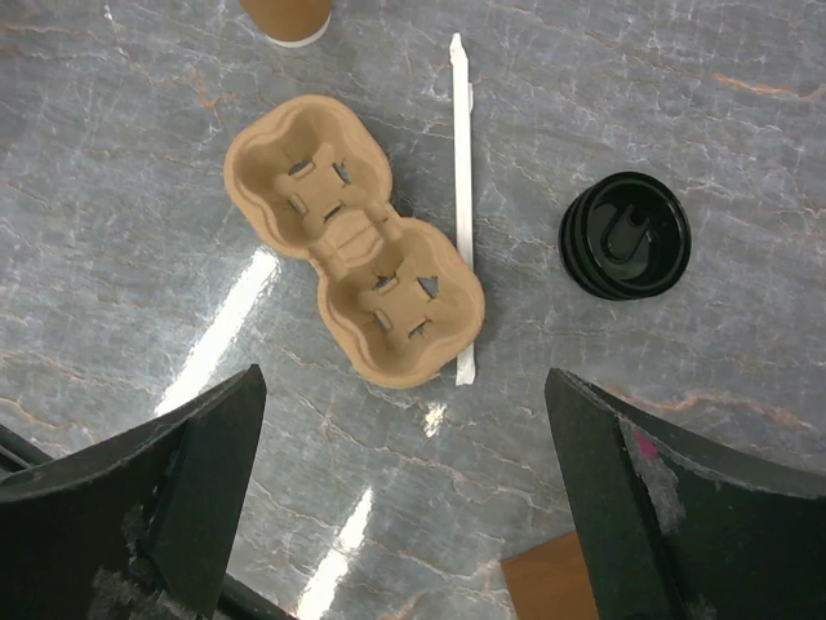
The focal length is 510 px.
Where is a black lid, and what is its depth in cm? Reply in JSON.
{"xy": [624, 233], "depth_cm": 36.7}
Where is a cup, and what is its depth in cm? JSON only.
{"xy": [291, 22], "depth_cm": 35.6}
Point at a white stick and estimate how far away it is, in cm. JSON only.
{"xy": [462, 89], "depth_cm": 39.5}
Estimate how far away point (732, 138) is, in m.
0.40
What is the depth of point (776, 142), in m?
0.40
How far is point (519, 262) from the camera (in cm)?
39.5
